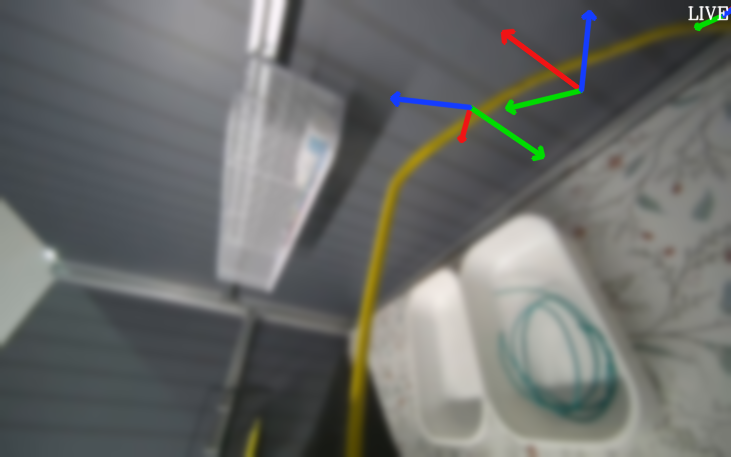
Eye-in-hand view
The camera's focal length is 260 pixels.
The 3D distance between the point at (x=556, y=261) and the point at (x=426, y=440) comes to forty centimetres.
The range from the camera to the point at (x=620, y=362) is twenty-three centimetres.
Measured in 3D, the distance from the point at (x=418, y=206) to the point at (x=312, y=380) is seventy-one centimetres.
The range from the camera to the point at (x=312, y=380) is eighty-nine centimetres.
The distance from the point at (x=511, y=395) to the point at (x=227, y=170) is forty-five centimetres.
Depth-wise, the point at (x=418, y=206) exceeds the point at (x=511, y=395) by eighteen centimetres.
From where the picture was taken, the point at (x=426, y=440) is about fifty centimetres away.
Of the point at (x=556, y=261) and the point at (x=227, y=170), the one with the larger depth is the point at (x=556, y=261).
